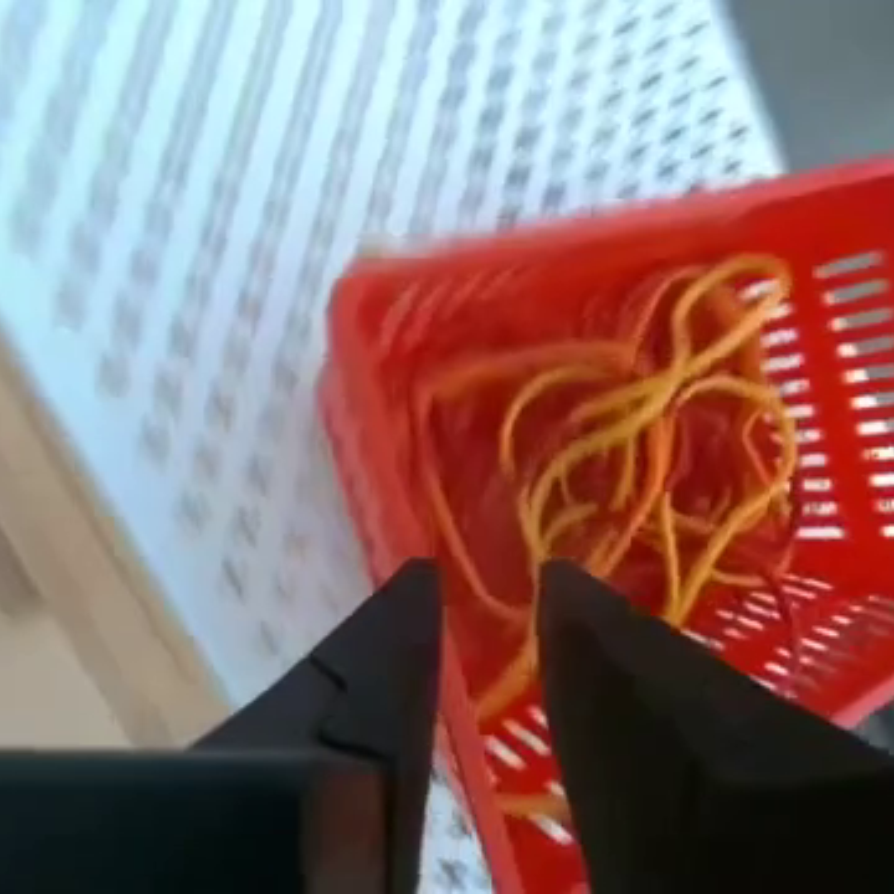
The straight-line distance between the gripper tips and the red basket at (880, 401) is 6 inches.
